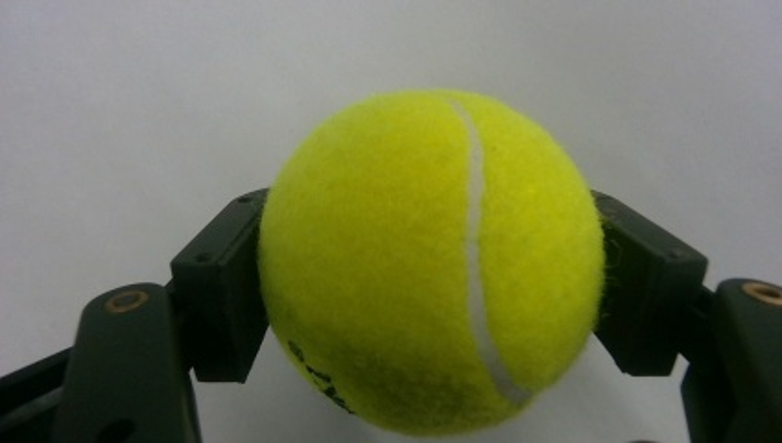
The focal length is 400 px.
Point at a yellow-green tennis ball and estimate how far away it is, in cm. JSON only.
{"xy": [430, 259], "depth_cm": 6.1}
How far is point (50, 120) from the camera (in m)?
0.140
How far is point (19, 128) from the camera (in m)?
0.140
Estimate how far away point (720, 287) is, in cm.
6.9
